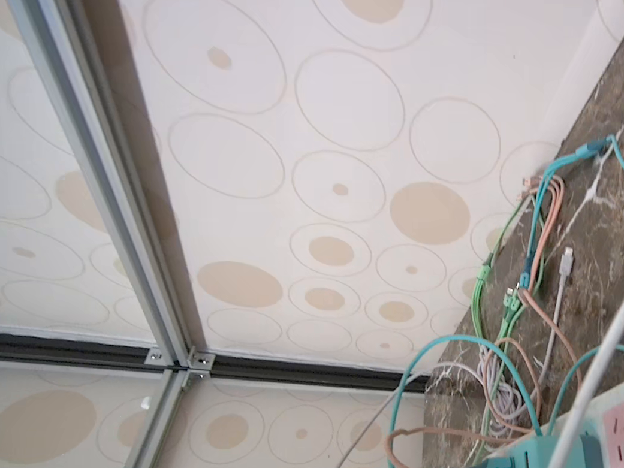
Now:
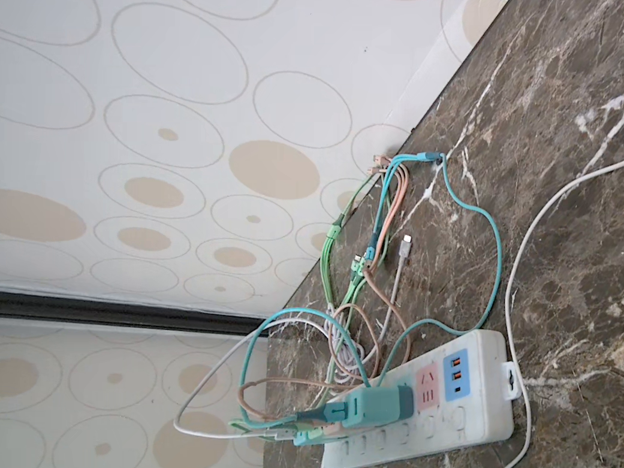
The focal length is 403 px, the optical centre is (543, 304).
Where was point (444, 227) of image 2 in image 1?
[618, 224]
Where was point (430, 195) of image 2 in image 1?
[594, 193]
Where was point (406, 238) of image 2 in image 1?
[568, 252]
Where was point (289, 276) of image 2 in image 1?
[443, 328]
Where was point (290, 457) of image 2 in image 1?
out of view
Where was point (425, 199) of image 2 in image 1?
[588, 201]
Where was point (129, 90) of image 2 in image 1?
[309, 148]
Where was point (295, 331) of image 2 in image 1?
[449, 383]
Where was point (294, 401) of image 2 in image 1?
[448, 459]
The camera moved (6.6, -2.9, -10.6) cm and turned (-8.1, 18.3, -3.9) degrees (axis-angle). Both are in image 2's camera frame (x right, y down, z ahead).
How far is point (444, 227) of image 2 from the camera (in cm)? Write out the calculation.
In image 1: (618, 224)
Lens distortion: small
With the camera's turn undone = (618, 224) rotated by (8.1, -18.3, 3.9) degrees = (496, 164)
Shift in y = 164 − 227 = -63 px
Pixels from centre = 164 − 304 = -140 px
Depth = (focal length × move down − pixels from centre × move ahead) / shift = (403 × (-2.9) − (-140) × (-10.6)) / (-63) = (-1168.7 − 1484) / (-63) = -2652.7 / (-63) = 42.1 cm
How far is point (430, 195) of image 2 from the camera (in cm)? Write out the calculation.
In image 1: (594, 193)
Lens distortion: small, but non-square pixels can throw off triangulation
Depth ≈ 44.4 cm
